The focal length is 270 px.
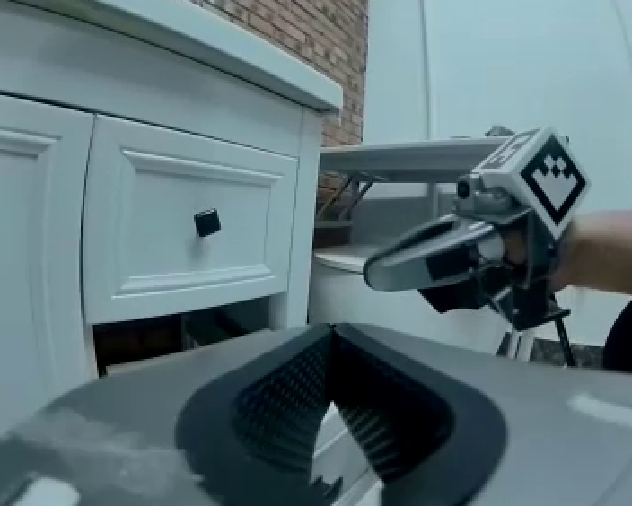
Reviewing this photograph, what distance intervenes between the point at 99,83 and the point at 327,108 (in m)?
0.336

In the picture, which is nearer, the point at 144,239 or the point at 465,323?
the point at 144,239

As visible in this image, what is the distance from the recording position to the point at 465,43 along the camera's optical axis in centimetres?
83.1

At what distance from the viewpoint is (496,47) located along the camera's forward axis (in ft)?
2.513

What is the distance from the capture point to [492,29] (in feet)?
2.461

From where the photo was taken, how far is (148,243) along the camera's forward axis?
28.9 centimetres

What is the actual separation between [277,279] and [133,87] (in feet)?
1.099

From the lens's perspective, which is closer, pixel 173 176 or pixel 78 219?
pixel 78 219

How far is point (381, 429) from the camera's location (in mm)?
89

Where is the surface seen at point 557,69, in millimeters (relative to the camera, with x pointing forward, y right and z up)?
(656, 930, 629)

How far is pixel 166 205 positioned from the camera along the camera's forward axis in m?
0.293

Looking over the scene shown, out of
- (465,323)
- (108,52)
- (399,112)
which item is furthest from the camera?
(399,112)

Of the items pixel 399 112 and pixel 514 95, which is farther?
pixel 399 112

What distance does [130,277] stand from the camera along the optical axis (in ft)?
0.930

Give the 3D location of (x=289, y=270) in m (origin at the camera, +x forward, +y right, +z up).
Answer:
(0.453, -0.042, -0.029)

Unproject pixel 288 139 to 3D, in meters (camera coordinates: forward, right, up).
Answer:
(0.389, -0.044, 0.174)

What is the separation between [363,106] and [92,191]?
4.088 feet

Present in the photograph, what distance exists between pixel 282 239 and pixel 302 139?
0.546ft

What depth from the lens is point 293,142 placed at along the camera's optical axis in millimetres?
399

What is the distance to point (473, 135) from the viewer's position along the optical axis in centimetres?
91.2

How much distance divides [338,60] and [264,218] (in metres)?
1.009

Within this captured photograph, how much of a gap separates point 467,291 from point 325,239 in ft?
2.828

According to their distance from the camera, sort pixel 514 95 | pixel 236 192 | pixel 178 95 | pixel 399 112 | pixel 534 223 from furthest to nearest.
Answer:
1. pixel 399 112
2. pixel 514 95
3. pixel 236 192
4. pixel 178 95
5. pixel 534 223
